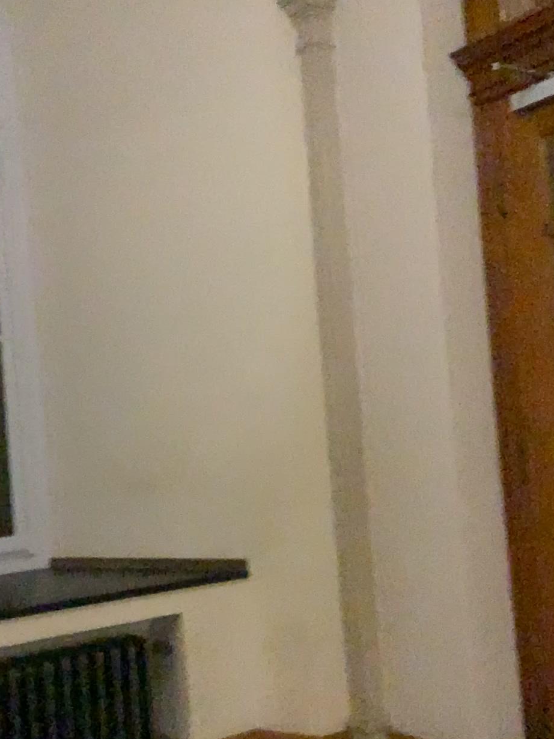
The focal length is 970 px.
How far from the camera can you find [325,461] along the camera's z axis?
157 inches

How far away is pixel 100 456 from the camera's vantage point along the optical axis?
4.50 metres

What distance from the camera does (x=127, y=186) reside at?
14.6ft

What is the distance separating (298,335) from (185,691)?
1.53 metres

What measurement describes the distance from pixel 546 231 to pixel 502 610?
1.42 metres

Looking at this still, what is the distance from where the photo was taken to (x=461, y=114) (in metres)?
3.81

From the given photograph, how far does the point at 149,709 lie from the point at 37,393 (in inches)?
63.5

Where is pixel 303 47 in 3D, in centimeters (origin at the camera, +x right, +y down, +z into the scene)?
(11, -135, 410)

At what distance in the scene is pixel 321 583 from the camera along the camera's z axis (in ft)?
13.0

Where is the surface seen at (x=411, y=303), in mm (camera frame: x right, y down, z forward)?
(518, -252, 3777)

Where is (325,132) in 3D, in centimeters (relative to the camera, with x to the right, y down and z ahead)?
(20, -99, 411)

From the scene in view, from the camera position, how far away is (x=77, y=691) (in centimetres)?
369

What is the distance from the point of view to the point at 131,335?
4414 mm

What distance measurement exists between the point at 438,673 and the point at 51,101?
315cm

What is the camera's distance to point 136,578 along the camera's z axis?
4.01 metres

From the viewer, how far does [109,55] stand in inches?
177

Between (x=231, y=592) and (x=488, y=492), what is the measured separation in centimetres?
113
